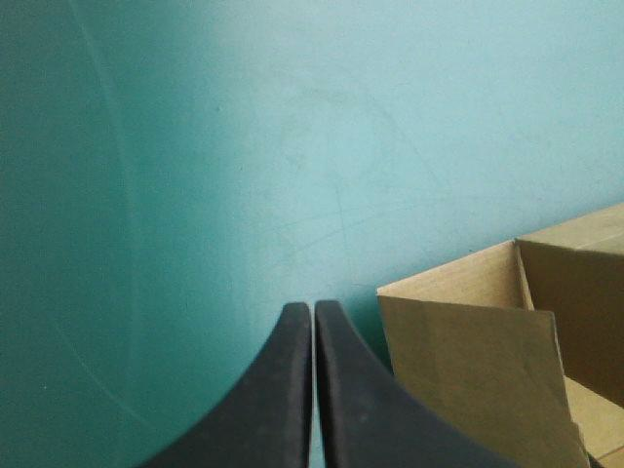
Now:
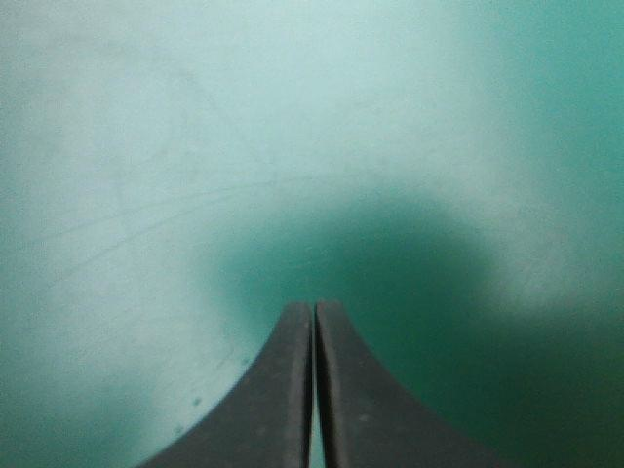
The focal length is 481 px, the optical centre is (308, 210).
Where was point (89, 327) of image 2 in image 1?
[316, 283]
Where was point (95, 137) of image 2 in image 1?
[326, 160]
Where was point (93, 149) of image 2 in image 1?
[324, 168]
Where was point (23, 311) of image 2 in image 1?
[282, 267]
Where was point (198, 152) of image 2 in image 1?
[392, 172]
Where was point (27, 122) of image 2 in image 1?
[288, 150]
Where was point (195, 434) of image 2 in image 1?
on the gripper
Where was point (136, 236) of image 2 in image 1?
[347, 228]
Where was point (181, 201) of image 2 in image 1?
[377, 206]
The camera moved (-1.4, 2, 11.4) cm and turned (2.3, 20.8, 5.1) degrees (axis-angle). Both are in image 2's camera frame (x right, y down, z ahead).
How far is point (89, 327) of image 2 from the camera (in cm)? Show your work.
Same point in image 1: (316, 283)
Lens distortion: small
Corrected for the turn = (316, 283) rotated by (-2.3, -20.8, -5.1) degrees = (142, 315)
Disparity in x = 142 - 89 = 53 px
Pixels from centre = 142 - 308 = -166 px
Depth = (focal length * move right - pixels from centre * move ahead) / disparity = (481 * (-1.4) - (-166) * 11.4) / 53 = (-673.4 - (-1892.4)) / 53 = 1219 / 53 = 23.0 cm
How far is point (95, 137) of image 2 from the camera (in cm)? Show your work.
Same point in image 1: (326, 160)
Lens distortion: small
Corrected for the turn = (326, 160) rotated by (-2.3, -20.8, -5.1) degrees = (142, 184)
Disparity in x = 142 - 95 = 47 px
Pixels from centre = 142 - 308 = -166 px
Depth = (focal length * move right - pixels from centre * move ahead) / disparity = (481 * (-1.4) - (-166) * 11.4) / 47 = (-673.4 - (-1892.4)) / 47 = 1219 / 47 = 25.9 cm
